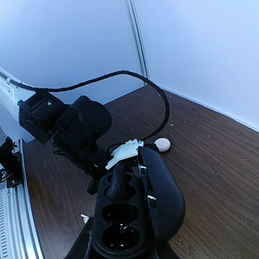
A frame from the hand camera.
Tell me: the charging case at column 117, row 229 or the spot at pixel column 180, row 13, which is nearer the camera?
the charging case at column 117, row 229
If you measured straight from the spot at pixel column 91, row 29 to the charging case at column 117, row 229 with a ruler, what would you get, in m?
0.847 metres
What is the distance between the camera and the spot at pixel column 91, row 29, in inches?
28.9 inches
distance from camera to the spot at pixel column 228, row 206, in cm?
34.6 centimetres
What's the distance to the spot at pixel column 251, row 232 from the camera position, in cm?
28.1 centimetres
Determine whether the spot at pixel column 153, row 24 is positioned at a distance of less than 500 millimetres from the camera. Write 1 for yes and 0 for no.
0
